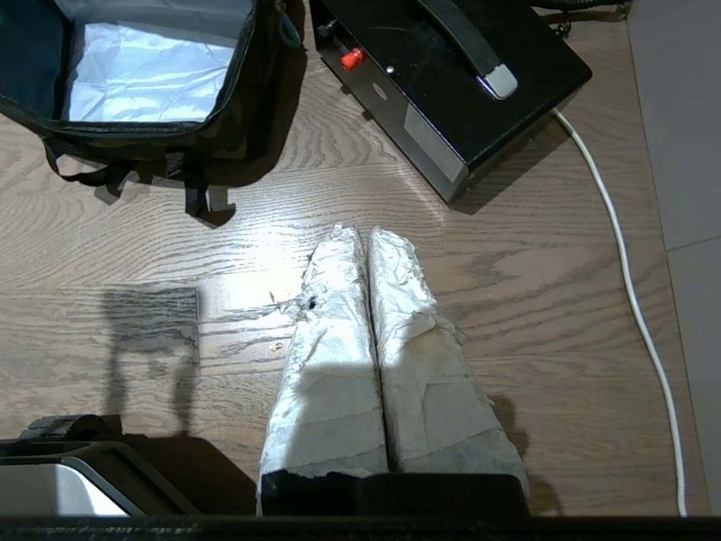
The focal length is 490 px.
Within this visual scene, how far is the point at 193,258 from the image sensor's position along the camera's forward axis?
62.6 centimetres

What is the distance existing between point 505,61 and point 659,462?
1.650ft

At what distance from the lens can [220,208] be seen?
2.087 ft

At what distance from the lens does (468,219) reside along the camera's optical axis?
63.6cm

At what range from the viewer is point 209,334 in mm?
613

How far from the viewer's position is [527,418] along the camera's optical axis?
0.607 meters

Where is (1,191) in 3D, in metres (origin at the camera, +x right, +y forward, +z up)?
(-0.503, 0.635, 0.111)

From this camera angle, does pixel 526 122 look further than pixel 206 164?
No

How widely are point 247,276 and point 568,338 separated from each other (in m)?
0.412

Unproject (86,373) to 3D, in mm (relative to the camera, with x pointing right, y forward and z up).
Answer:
(-359, 603, -135)

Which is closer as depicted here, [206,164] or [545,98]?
[545,98]

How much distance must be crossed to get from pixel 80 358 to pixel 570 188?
2.209 feet

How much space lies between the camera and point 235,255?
24.69 inches

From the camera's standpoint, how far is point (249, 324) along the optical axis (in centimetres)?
61.5

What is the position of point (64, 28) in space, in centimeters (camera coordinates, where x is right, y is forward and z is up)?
(-41.0, 63.5, 33.6)

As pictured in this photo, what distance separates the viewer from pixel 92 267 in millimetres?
622

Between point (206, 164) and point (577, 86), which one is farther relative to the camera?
point (206, 164)

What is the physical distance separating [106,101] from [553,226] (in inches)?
24.65

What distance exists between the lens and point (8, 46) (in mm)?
533

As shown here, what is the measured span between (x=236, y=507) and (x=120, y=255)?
35.9 cm

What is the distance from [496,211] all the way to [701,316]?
0.854 ft
